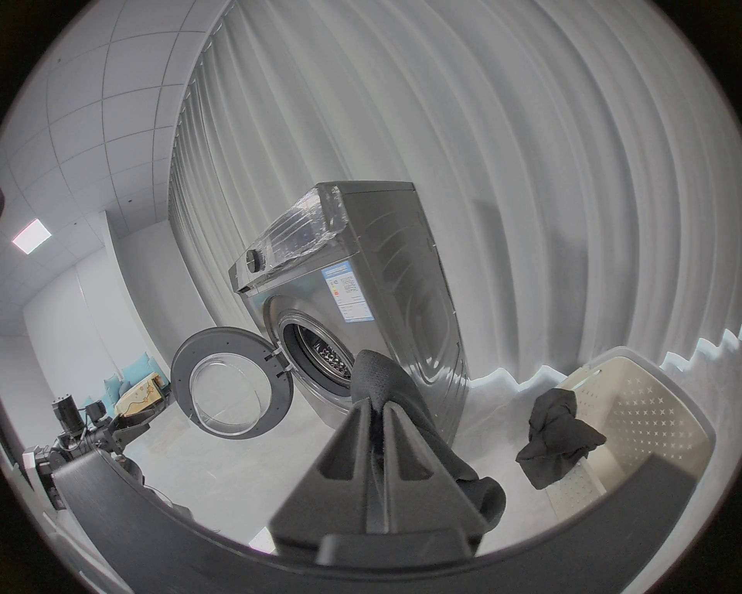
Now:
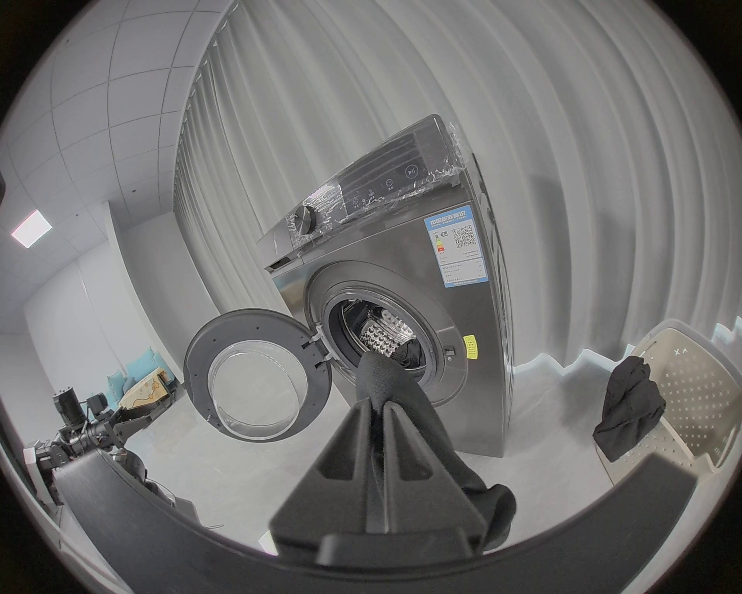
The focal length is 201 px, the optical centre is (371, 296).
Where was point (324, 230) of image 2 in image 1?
[264, 270]
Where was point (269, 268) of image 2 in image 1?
[238, 292]
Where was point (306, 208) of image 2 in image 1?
[252, 252]
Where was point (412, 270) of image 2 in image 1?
[323, 307]
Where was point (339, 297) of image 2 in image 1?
[286, 321]
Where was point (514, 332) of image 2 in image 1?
[466, 348]
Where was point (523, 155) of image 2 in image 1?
[465, 180]
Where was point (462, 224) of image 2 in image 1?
[346, 275]
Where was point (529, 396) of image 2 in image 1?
[480, 410]
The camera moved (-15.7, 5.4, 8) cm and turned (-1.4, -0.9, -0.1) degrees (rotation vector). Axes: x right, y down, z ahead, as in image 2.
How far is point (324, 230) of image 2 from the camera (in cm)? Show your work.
In image 1: (264, 270)
Lens distortion: too large to triangulate
Depth by eye ≈ 36.8 cm
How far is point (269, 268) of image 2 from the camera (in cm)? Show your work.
In image 1: (238, 292)
Lens distortion: too large to triangulate
Depth by eye ≈ 57.0 cm
